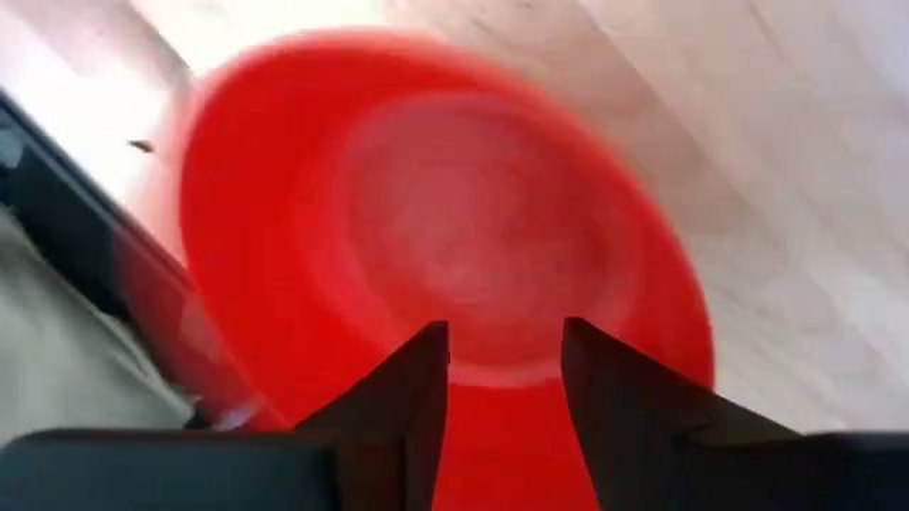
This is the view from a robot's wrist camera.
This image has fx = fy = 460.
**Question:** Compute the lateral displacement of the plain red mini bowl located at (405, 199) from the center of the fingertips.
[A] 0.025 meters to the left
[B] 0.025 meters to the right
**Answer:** [A]

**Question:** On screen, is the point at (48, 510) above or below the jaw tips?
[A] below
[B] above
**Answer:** [A]

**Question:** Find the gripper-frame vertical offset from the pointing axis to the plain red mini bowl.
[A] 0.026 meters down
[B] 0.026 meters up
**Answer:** [B]

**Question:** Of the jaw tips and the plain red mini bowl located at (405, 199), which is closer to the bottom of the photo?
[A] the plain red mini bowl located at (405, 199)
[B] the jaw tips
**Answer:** [B]

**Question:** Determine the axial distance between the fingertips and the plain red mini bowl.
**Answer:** 0.030 meters

